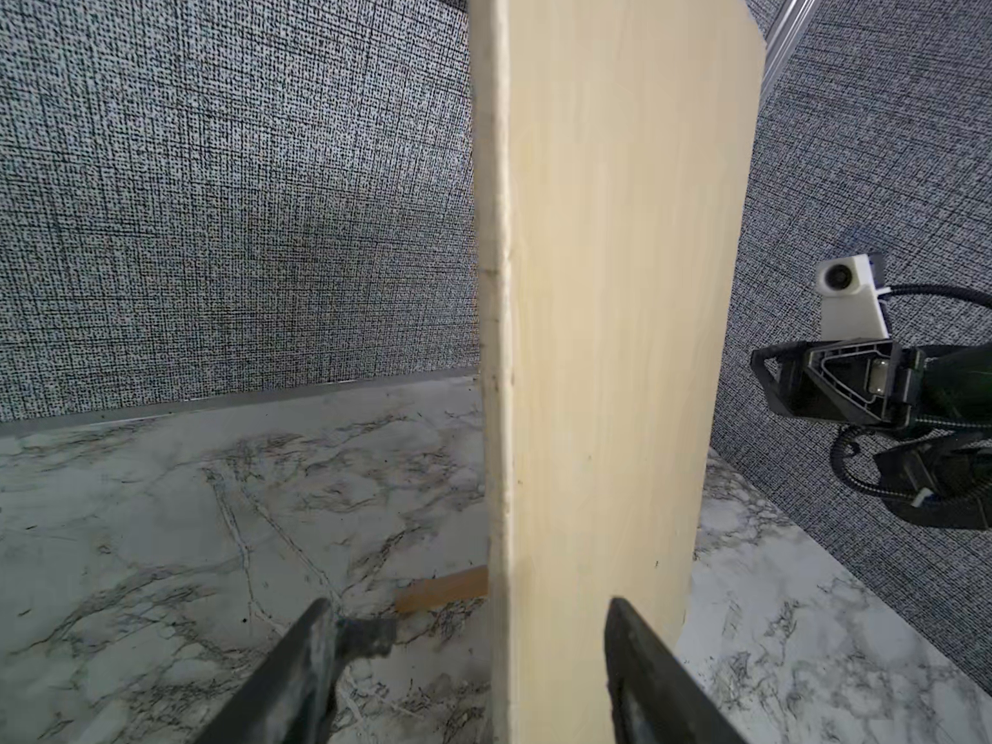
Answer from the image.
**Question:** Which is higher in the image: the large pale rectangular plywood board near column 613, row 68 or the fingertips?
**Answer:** the large pale rectangular plywood board near column 613, row 68

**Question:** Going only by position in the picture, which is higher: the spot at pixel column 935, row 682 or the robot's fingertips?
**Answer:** the robot's fingertips

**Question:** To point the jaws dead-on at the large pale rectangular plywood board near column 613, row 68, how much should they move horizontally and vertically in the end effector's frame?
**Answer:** 0.040 meters right and 0.104 meters up

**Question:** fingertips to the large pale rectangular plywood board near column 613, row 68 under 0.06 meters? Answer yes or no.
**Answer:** no

